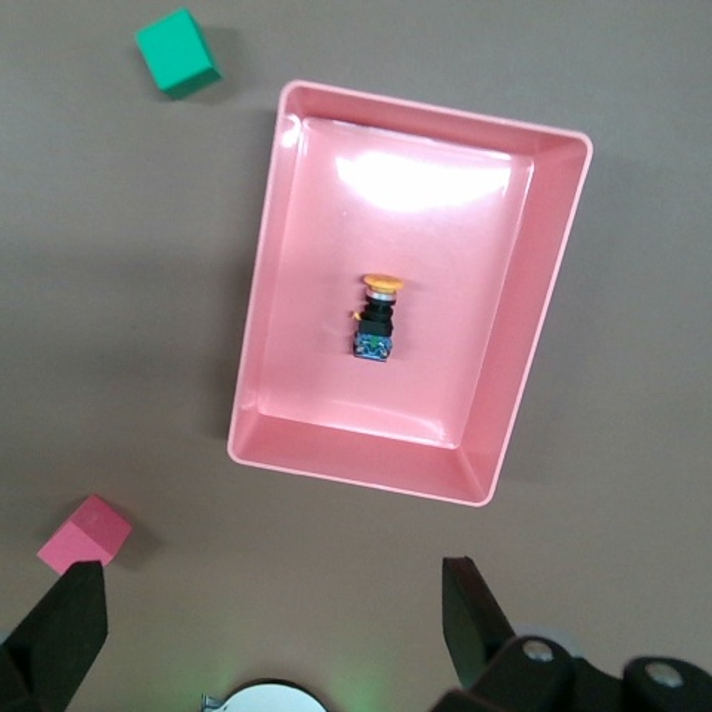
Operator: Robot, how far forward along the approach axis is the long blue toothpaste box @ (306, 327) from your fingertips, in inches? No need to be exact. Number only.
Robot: not found
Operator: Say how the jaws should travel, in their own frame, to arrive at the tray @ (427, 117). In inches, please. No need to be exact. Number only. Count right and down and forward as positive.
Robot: (4, -8, 12)
